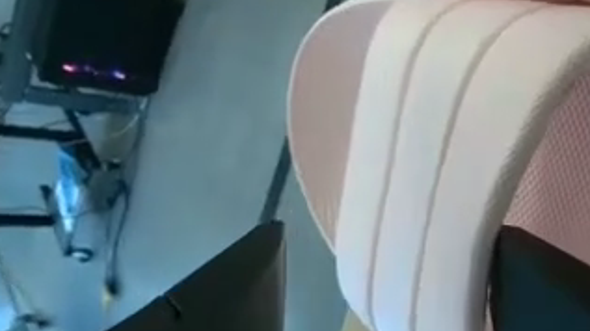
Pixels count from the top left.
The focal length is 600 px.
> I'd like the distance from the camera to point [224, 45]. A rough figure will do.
about 232 centimeters
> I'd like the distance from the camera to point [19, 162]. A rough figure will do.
about 411 centimeters
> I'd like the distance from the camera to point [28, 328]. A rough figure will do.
about 390 centimeters
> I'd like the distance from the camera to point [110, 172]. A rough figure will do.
about 313 centimeters
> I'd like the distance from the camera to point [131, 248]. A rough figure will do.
about 292 centimeters
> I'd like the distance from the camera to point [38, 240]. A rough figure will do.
about 398 centimeters
